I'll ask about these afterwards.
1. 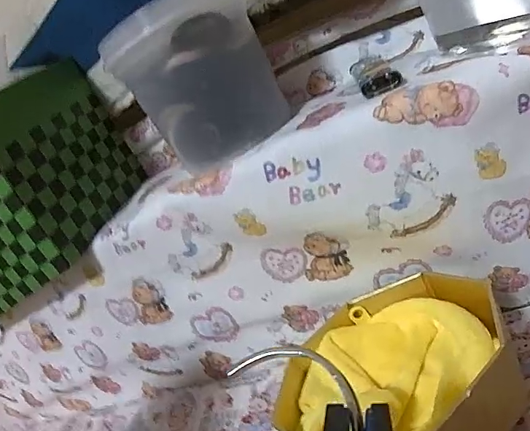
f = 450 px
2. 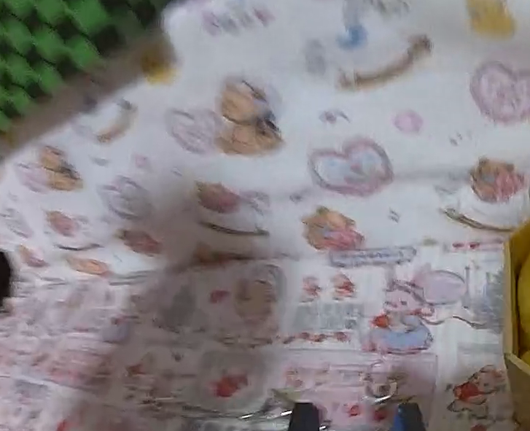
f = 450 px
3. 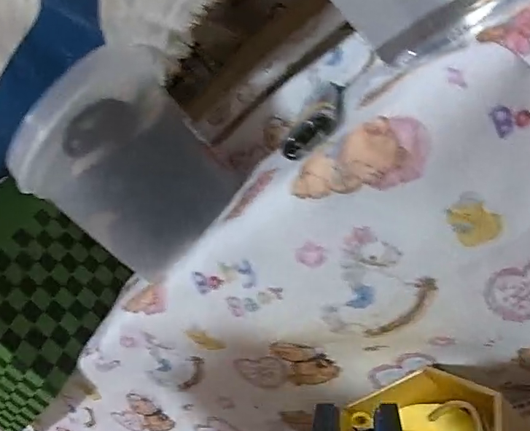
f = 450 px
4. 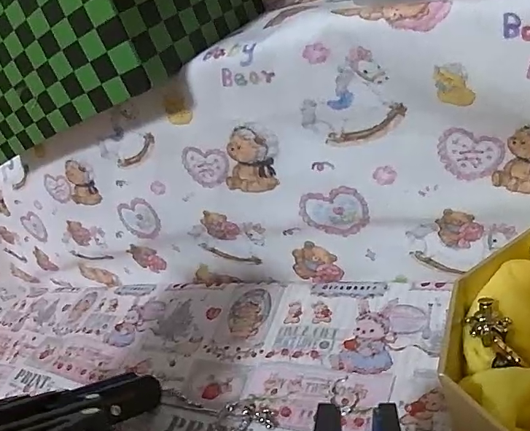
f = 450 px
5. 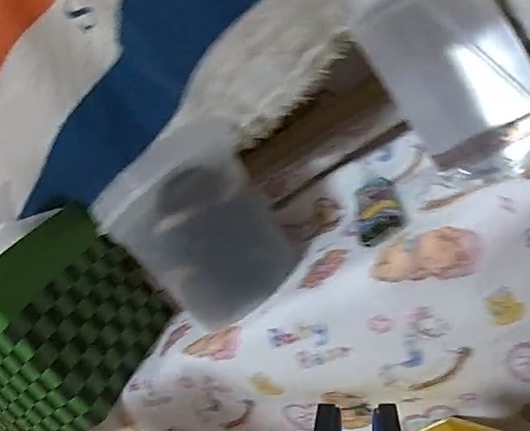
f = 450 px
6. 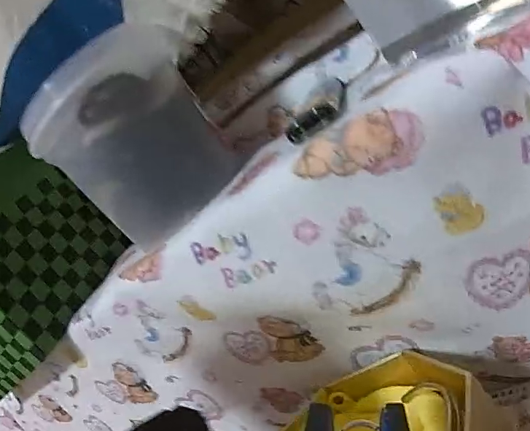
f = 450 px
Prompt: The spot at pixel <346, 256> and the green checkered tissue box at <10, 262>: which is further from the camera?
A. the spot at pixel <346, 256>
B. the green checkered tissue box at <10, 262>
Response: B

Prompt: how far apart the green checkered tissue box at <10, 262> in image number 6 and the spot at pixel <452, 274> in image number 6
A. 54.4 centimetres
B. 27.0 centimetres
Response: B

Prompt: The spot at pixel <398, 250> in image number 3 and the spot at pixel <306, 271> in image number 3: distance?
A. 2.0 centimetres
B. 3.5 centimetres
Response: B

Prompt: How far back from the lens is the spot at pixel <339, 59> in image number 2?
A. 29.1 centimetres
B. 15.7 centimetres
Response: B

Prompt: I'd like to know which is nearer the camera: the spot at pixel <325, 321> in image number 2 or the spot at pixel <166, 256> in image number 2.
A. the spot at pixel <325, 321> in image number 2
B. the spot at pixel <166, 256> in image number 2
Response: A

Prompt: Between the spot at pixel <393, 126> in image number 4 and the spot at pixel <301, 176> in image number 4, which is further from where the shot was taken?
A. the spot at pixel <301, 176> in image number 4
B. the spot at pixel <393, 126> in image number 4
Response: A

